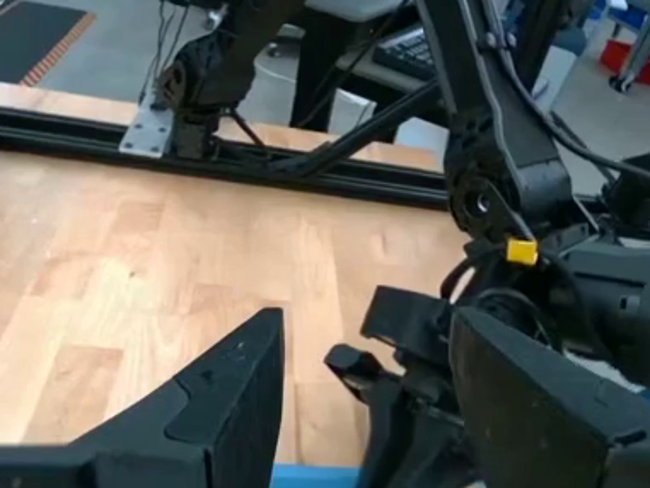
By how much does the camera's distance to the spot at (x=449, y=77) exceed its distance to the spot at (x=133, y=408) in meters?
Answer:
0.294
By how much does the camera's distance to the spot at (x=401, y=191) exceed its distance to the spot at (x=21, y=202) in meters?
Answer:
0.147
By how much does the camera's distance to the spot at (x=120, y=133) exceed its distance to the spot at (x=456, y=461) in meters?
Answer:
0.373
how far away is the spot at (x=340, y=190) from the camera in this shot
I need it in meters.
Answer:
0.704
Roughly how far is the spot at (x=340, y=190) from the spot at (x=401, y=191) in the actual scene in meters?
Answer:
0.081
Distance between the spot at (x=21, y=202) and the spot at (x=120, y=133) please
I need it in meters.
Answer:
0.161
